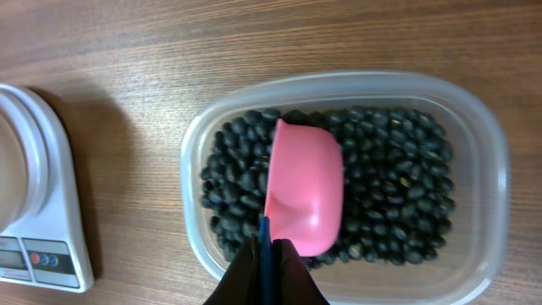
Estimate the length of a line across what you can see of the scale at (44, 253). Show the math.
Physical size ≈ 19.8 cm
Edges: (47, 103), (47, 287)
Apparent size = 287 - 103 = 184 px
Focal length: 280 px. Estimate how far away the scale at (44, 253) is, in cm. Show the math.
Depth = focal length * physical size / apparent size = 280 * 19.8 / 184 = 30.1 cm
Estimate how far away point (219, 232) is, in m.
0.167
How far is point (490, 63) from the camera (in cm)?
17.0
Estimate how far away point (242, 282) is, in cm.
6.3
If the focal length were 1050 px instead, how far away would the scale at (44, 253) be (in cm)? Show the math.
Depth = focal length * physical size / apparent size = 1050 * 19.8 / 184 = 113.0 cm
